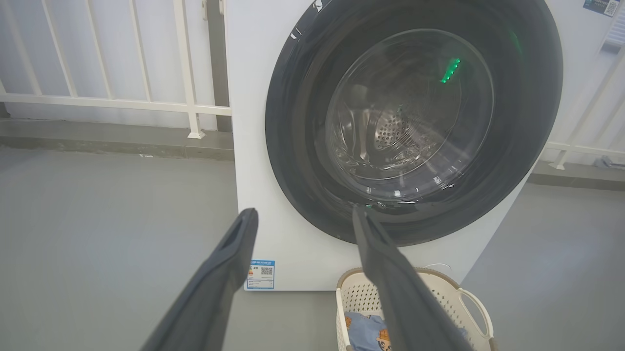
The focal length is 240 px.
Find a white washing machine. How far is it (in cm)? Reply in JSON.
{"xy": [396, 100], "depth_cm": 41.2}
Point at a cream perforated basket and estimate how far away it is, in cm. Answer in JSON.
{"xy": [357, 290], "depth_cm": 53.9}
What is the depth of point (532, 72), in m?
0.34
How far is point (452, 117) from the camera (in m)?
0.43
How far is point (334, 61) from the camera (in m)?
0.33
